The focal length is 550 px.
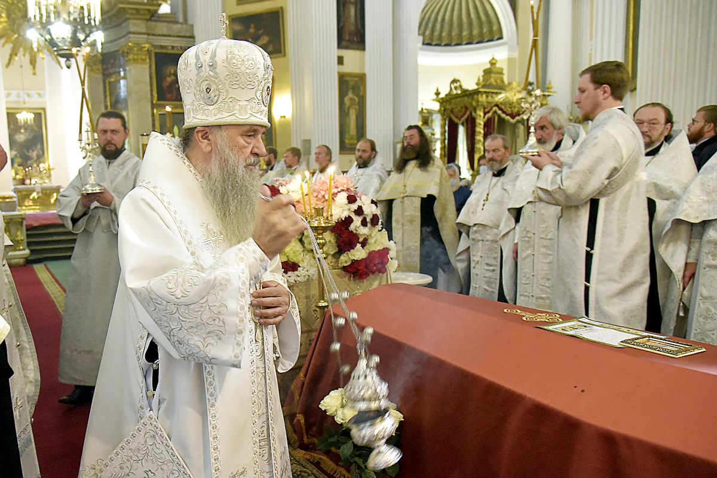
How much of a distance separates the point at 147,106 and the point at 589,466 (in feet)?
46.8

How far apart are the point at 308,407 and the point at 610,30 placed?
19.7 feet

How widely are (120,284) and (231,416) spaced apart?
0.52m

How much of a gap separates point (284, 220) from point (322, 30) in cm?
1117

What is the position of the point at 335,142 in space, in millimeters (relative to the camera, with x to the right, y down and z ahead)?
(-507, -2127, 12156)

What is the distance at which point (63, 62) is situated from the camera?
18312 mm

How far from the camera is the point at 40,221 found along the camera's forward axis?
12188mm

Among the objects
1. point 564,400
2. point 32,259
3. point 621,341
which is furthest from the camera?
point 32,259

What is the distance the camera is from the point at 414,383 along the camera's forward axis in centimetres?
197

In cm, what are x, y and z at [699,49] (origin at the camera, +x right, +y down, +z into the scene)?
(323, -179, 522)

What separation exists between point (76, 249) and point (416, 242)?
12.0 feet

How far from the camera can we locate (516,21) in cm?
1592

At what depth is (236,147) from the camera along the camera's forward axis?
170cm

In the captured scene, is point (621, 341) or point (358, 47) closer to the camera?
point (621, 341)

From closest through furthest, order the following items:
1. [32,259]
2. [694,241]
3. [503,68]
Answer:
[694,241] → [32,259] → [503,68]

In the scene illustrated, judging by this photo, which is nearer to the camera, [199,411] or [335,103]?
[199,411]

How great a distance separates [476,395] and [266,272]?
75cm

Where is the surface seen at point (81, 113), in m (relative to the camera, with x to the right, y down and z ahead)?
(-1.85, -0.84, 3.69)

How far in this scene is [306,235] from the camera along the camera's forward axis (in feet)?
10.5

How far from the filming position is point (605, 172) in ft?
10.6

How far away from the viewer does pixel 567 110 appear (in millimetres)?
12016

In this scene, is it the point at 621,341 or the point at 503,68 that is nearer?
the point at 621,341

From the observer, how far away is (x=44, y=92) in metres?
19.3
